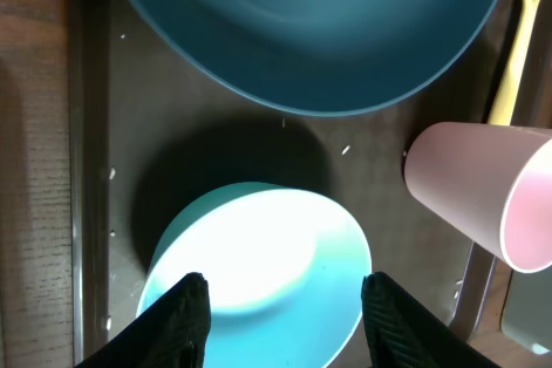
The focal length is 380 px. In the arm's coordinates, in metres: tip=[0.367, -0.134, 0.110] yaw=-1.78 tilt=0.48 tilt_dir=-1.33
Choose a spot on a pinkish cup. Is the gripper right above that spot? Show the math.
Pinkish cup: at (505, 178)
Going straight down, the gripper lands at: (186, 171)
Error right in the picture ≈ 0.133 m
Error up in the picture ≈ 0.004 m
Picture right, in the arm's axes = (cos(yaw), sin(yaw)) = (cos(-1.78), sin(-1.78)) = (-0.208, -0.978)
Picture up, in the arm's axes = (-sin(yaw), cos(yaw)) = (0.978, -0.208)
Move = error right × picture right + error up × picture up = 0.133 × (-0.208, -0.978) + 0.004 × (0.978, -0.208) = (-0.024, -0.131) m
Target = tip + move = (0.367, -0.134) + (-0.024, -0.131) = (0.343, -0.265) m
Distance to move = √((-0.024)² + (-0.131)²) = 0.133 m
Lined up (within 0.02 m)? 0.133 ≥ 0.02, so no
